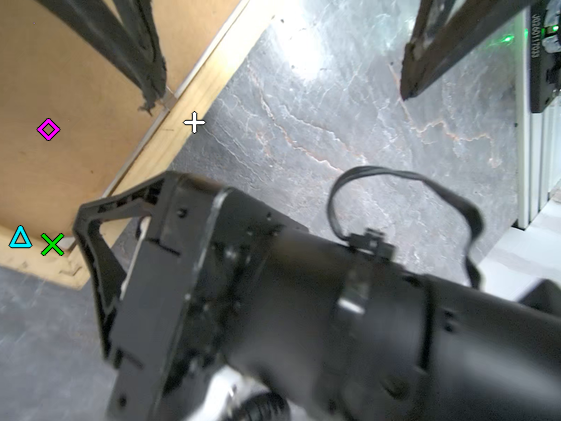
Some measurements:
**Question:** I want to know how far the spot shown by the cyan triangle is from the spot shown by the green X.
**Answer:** Around 1.3 centimeters.

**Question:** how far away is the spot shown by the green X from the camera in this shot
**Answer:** Around 13.4 centimeters.

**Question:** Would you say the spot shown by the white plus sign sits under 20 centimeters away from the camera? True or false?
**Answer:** True.

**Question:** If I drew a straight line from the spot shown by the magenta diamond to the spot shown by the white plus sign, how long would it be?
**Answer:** Around 6.8 centimeters.

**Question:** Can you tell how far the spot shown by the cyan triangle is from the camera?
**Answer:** Around 12.4 centimeters.

